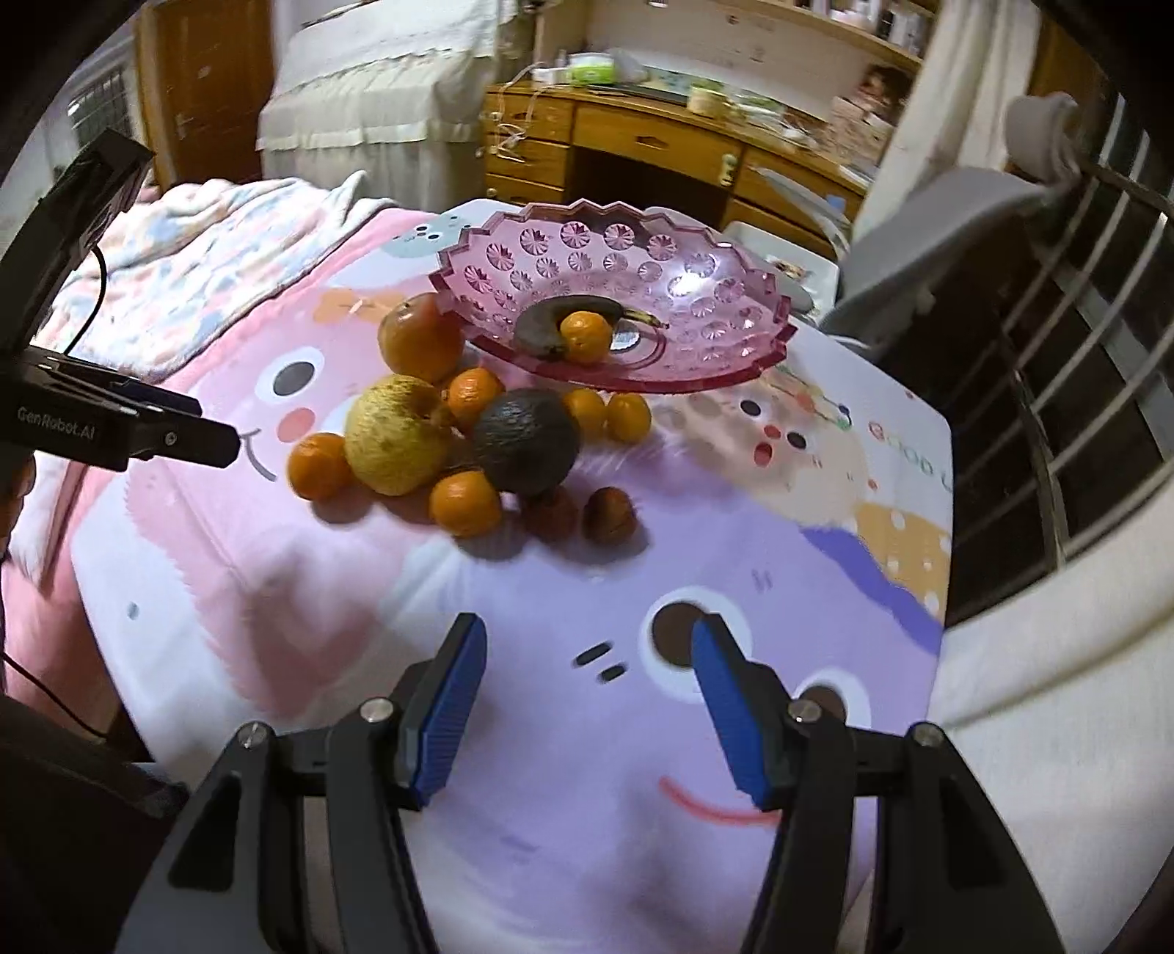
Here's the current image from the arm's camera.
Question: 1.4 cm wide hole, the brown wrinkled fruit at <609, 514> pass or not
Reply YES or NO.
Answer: NO

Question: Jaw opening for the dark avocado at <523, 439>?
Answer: about 5.2 cm

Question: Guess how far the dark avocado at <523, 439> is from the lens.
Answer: about 20.9 cm

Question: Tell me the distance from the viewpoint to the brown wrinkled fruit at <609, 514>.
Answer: about 24.8 cm

